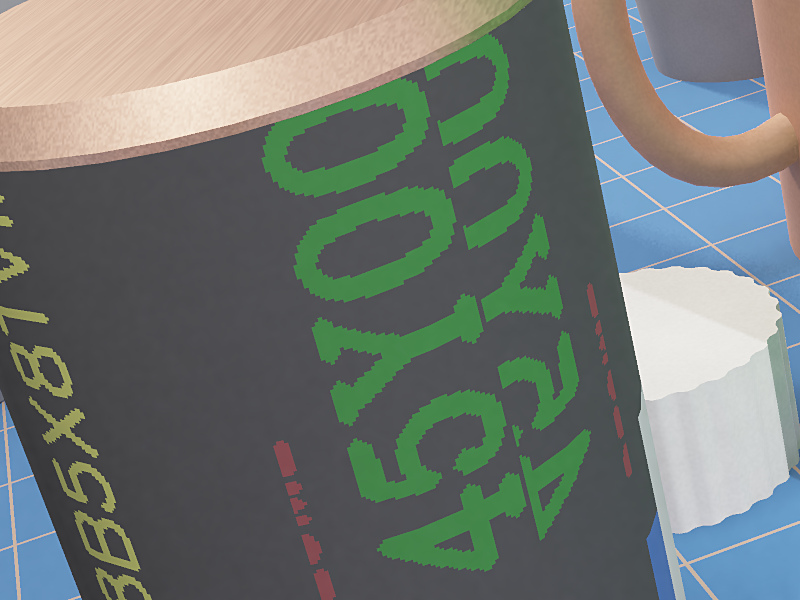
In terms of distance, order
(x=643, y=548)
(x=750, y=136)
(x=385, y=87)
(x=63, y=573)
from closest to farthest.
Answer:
1. (x=385, y=87)
2. (x=643, y=548)
3. (x=63, y=573)
4. (x=750, y=136)

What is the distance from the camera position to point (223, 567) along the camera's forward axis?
173mm

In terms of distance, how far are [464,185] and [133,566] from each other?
0.056 meters

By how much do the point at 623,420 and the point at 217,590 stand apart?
5.0 cm

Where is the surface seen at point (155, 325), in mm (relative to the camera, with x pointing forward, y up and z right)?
(160, -2, -24)

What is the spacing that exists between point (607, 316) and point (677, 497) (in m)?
0.082

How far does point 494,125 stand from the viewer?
0.536 feet

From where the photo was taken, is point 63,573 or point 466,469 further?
point 63,573

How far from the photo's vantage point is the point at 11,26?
19.3cm

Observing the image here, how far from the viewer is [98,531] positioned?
7.08 inches

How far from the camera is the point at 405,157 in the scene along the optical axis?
0.157 meters

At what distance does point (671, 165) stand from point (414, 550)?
6.37 inches

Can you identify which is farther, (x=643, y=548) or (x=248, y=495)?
(x=643, y=548)

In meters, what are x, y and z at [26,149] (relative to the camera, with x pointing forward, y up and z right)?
(0.157, 0.014, -0.035)

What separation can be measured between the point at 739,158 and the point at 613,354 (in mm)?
143

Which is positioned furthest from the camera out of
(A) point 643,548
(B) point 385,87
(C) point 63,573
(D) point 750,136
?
(D) point 750,136

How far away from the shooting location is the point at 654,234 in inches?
14.43

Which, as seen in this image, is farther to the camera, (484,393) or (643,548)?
(643,548)

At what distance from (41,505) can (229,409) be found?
16.9 centimetres

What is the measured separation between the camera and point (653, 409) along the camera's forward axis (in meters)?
0.253

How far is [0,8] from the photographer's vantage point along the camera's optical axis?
1.167 ft

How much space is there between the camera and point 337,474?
0.546 feet

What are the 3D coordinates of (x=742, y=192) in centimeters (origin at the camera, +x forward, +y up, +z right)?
(37.6, 2.4, 7.8)
